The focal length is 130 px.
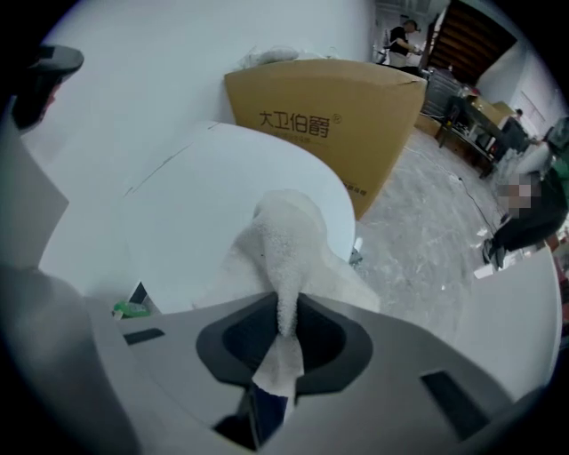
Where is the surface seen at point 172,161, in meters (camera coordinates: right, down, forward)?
(-0.314, -0.181, 0.277)

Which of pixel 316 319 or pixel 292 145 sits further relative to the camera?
pixel 292 145

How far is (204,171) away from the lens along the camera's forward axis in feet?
0.779

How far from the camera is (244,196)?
0.197 m

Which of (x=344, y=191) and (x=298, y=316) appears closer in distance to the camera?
(x=298, y=316)

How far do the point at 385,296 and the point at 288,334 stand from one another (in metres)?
0.657

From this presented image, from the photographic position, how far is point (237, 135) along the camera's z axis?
0.298 meters

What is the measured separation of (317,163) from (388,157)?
35.7 cm

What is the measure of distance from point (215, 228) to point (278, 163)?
15.2 centimetres

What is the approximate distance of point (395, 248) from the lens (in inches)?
23.75

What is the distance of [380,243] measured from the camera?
62.5 cm

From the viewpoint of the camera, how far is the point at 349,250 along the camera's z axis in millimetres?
140

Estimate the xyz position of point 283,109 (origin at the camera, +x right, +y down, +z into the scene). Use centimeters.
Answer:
(-1.6, -46.8, 43.1)

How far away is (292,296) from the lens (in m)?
0.100

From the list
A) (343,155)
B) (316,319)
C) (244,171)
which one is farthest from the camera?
(343,155)

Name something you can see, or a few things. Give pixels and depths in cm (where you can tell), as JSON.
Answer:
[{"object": "cloth", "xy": [286, 240]}, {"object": "lid", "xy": [196, 204], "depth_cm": 19.7}]

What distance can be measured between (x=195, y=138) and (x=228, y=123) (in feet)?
1.292

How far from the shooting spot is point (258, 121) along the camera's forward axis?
1.765ft
